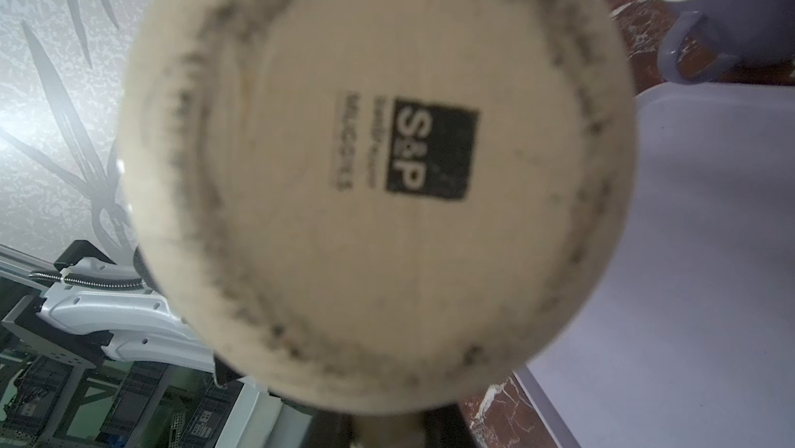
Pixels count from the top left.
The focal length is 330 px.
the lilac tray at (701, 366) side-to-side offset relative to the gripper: 19.4 cm right
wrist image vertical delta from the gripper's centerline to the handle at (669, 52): 5.9 cm up
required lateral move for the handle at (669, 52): right
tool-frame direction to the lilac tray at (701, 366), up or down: down
